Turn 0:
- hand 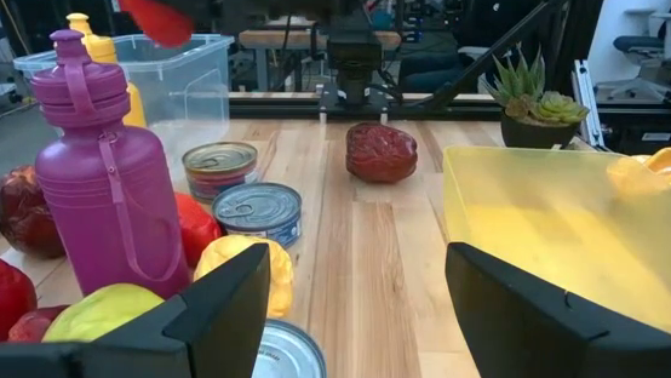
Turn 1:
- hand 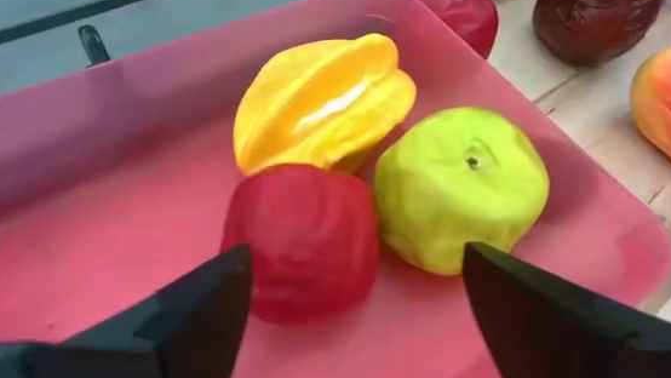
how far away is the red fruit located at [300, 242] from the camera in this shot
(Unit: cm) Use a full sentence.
The estimated depth of the red fruit located at [300, 242] from the camera is 12.8 centimeters.
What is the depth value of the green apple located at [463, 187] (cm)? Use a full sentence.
In this image, the depth of the green apple located at [463, 187] is roughly 14.6 centimeters.
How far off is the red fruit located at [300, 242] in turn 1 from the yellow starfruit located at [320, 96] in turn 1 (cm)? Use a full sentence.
The real-world distance between the yellow starfruit located at [320, 96] in turn 1 and the red fruit located at [300, 242] in turn 1 is approximately 7.7 centimeters.
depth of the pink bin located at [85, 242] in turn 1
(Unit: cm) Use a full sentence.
The image puts the pink bin located at [85, 242] in turn 1 at a depth of 18.4 centimeters.
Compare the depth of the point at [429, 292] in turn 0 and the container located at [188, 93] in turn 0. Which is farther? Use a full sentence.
Between the point at [429, 292] in turn 0 and the container located at [188, 93] in turn 0, the object deeper in the scene is the container located at [188, 93] in turn 0.
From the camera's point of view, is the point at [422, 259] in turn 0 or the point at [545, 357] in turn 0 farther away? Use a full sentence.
Of the two, the point at [545, 357] in turn 0 and the point at [422, 259] in turn 0, the farther is the point at [422, 259] in turn 0.
